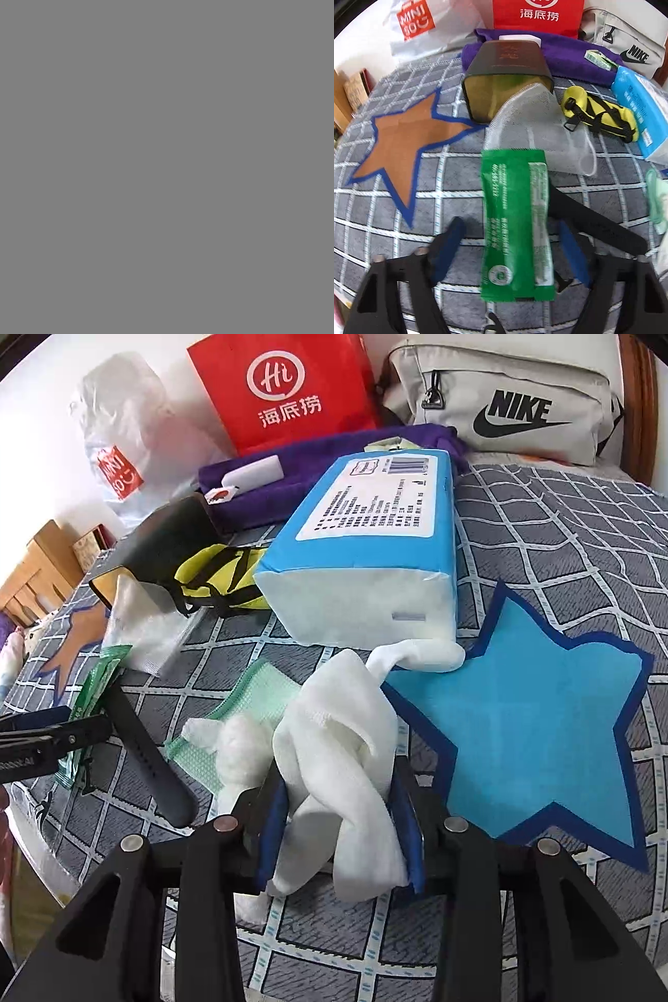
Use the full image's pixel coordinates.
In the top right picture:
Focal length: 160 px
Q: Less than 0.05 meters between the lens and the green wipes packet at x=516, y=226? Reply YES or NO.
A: NO
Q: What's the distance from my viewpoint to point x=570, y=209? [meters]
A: About 0.114 meters
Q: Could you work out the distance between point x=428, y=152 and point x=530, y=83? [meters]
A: About 0.117 meters
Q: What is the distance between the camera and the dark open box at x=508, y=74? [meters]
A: About 0.113 meters
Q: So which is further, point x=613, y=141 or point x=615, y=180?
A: Point x=613, y=141
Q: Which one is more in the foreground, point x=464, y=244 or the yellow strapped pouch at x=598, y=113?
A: Point x=464, y=244
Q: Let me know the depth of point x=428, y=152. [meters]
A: About 0.149 meters
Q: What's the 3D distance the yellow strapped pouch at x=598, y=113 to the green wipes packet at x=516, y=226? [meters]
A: About 0.145 meters
